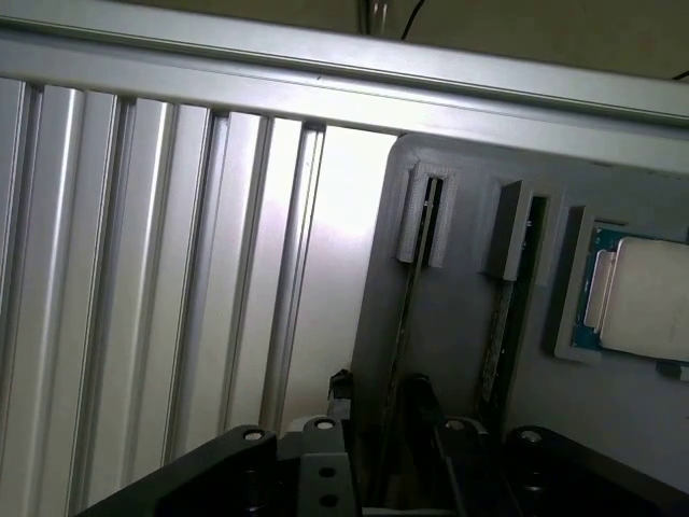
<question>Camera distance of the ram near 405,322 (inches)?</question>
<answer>That's 6.4 inches.</answer>
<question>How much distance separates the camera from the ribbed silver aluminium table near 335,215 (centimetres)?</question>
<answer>17.3 centimetres, roughly.</answer>
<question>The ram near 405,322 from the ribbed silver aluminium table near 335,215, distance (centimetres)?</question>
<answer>5.1 centimetres or so.</answer>
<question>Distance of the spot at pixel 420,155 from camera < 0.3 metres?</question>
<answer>Yep.</answer>
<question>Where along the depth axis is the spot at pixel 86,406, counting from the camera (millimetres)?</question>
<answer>About 181 millimetres.</answer>
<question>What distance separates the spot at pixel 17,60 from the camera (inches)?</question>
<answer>About 6.8 inches.</answer>
